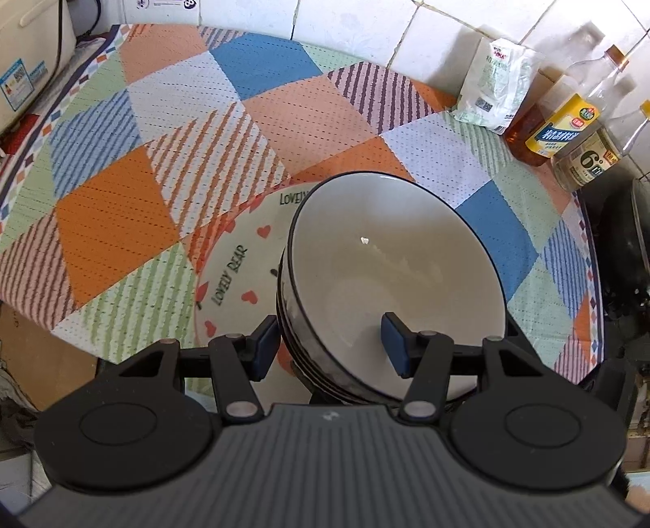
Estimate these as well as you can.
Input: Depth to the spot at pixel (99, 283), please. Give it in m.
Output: 0.207 meters.
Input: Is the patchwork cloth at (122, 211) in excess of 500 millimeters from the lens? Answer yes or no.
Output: No.
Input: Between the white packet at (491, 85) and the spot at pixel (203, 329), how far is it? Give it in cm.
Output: 43.1 centimeters.
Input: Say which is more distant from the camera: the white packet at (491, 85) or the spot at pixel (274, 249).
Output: The white packet at (491, 85).
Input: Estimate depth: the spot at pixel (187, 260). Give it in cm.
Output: 23.7 centimeters.
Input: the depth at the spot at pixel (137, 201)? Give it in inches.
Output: 9.4 inches.
